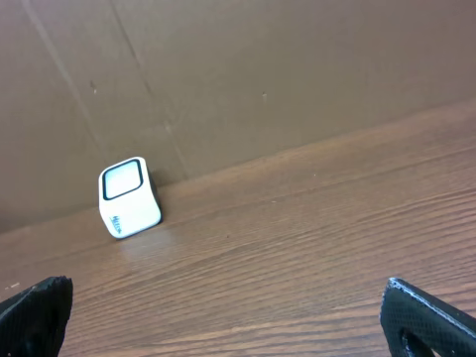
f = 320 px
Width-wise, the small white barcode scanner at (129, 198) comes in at 9.3 cm.
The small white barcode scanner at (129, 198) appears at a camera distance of 52.0 cm.
